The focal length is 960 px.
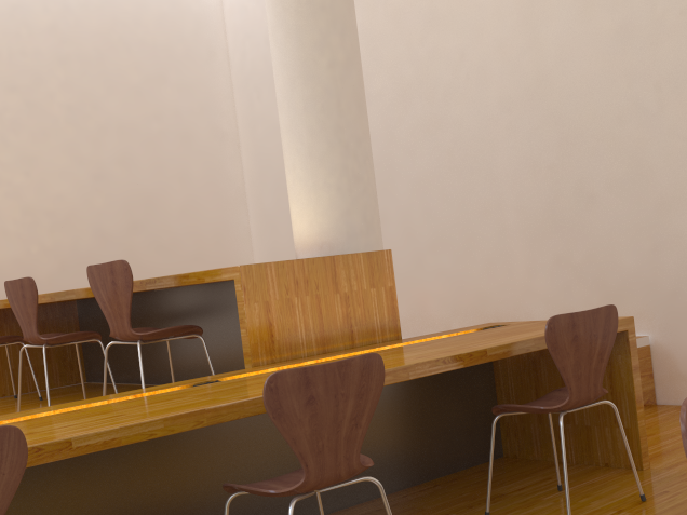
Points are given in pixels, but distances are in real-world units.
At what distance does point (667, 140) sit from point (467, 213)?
4.80 ft

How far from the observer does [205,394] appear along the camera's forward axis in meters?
2.81

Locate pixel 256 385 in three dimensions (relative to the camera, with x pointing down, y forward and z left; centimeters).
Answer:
(39, 288, 26)

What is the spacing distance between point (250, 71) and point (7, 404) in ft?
11.2

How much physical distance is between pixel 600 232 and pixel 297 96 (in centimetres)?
193

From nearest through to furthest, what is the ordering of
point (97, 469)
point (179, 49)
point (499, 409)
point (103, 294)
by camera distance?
point (97, 469)
point (499, 409)
point (103, 294)
point (179, 49)

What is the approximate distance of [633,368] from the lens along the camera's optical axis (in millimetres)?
3710

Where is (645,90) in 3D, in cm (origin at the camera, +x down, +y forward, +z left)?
(-87, 503, -158)

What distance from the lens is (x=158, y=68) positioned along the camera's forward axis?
7.56m

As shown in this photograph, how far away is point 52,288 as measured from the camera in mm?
6862

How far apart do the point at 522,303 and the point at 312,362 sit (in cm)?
258

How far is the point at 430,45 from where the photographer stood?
6.20m

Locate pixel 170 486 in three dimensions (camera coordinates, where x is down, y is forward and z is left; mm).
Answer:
(774, 3216, 586)

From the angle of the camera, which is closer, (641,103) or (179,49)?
(641,103)

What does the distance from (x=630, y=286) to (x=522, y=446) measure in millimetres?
1441

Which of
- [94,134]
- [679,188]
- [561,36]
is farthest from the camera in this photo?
[94,134]

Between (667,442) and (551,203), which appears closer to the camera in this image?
(667,442)

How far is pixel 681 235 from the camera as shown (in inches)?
194

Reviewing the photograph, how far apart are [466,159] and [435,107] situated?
0.42 meters

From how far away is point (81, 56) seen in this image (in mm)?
7165

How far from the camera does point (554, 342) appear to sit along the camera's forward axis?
10.0 feet

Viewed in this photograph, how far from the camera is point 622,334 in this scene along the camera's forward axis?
3.73 m
